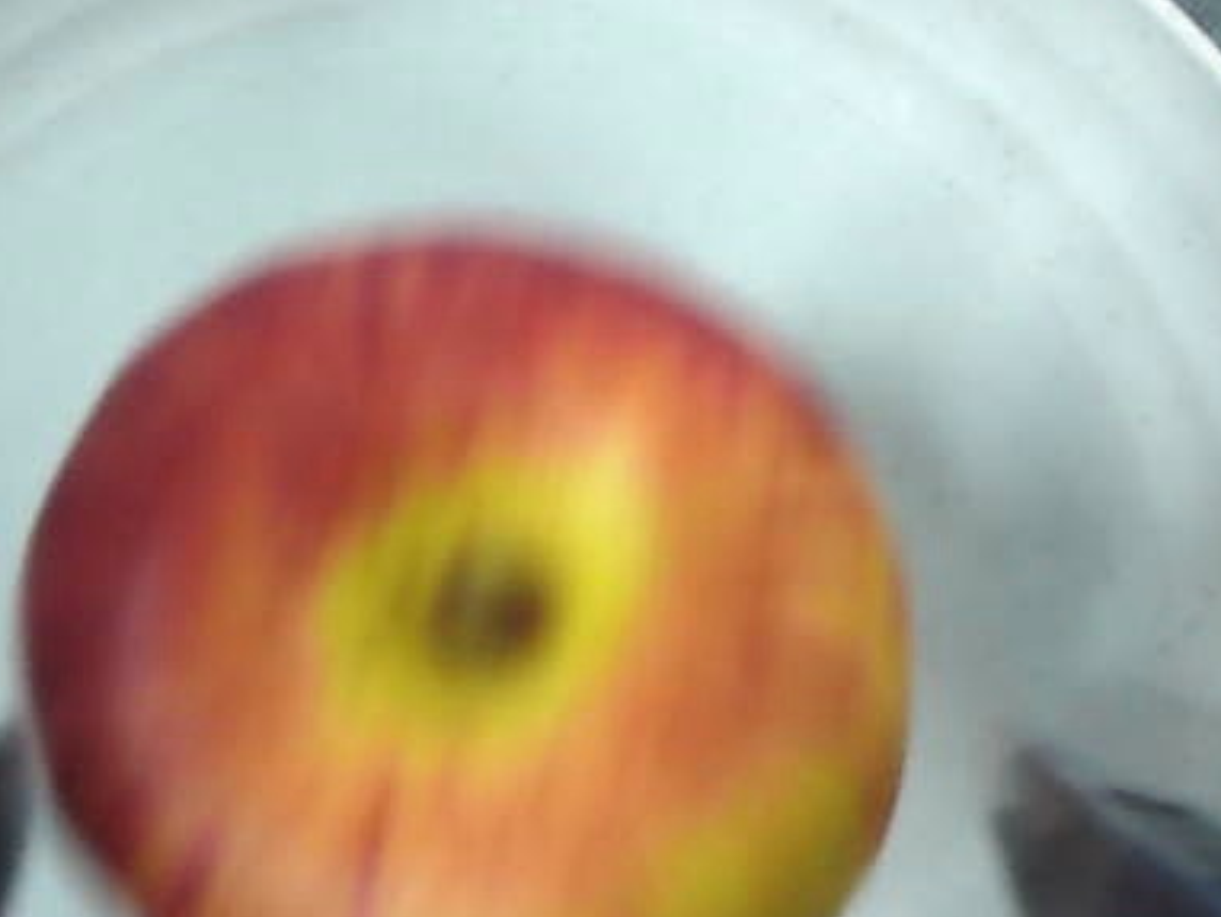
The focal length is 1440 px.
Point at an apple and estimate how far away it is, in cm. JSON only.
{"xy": [468, 595], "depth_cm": 9.4}
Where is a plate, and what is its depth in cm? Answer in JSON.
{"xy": [672, 1], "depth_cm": 17.0}
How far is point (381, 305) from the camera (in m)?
0.100
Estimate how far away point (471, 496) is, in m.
0.096
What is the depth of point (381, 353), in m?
0.099
